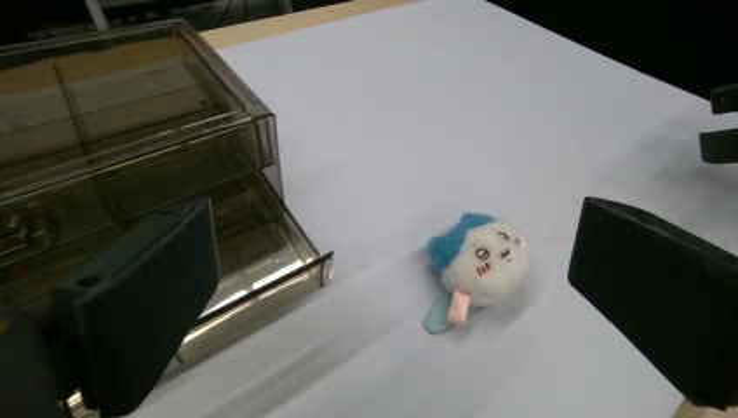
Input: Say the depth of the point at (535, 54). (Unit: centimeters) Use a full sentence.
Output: The distance between the lens and the point at (535, 54) is 48.0 centimeters.
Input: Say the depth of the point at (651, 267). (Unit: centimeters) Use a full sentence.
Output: The distance between the lens and the point at (651, 267) is 7.5 centimeters.
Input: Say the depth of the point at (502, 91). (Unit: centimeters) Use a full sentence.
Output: The distance between the lens and the point at (502, 91) is 41.1 centimeters.
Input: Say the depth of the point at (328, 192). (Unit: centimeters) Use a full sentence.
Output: The distance between the lens and the point at (328, 192) is 28.9 centimeters.
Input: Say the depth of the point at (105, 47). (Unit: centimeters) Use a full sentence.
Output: The distance between the lens and the point at (105, 47) is 23.6 centimeters.
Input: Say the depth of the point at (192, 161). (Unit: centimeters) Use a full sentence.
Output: The distance between the lens and the point at (192, 161) is 17.5 centimeters.
